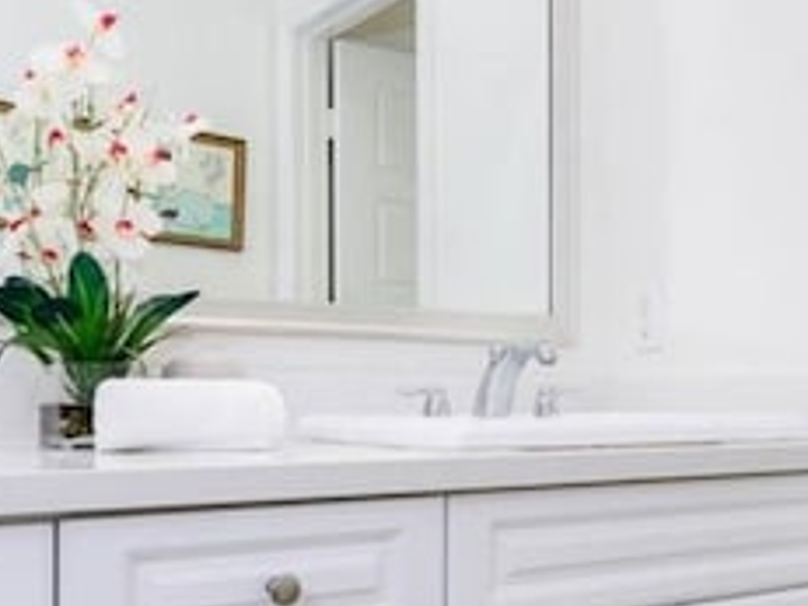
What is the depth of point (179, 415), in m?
1.143
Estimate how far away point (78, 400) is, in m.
1.333
